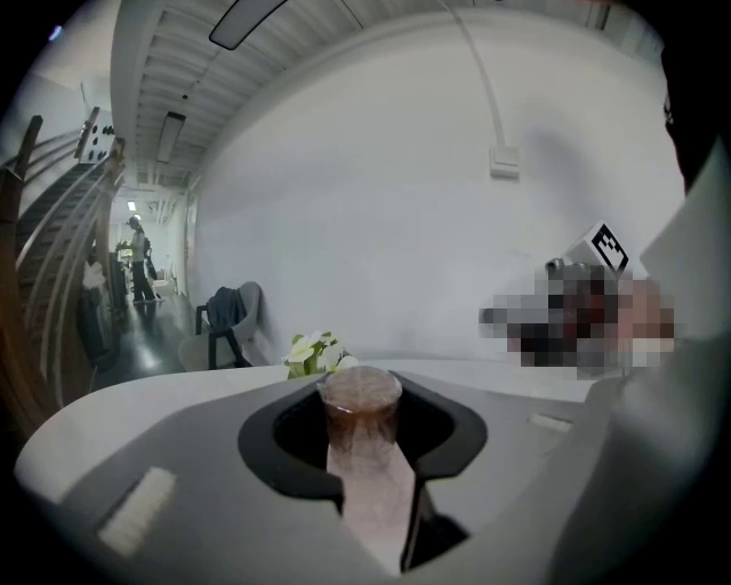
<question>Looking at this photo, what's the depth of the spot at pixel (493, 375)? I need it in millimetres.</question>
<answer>373 mm</answer>
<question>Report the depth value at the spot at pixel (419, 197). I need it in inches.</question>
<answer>19.9 in</answer>
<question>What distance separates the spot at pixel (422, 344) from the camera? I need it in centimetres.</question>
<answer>56.6 cm</answer>
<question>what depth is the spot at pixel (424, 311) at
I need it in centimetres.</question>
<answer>55.0 cm</answer>
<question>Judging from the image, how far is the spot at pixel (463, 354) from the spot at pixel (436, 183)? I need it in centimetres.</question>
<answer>56.3 cm</answer>
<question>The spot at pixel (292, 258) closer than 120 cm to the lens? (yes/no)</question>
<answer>yes</answer>
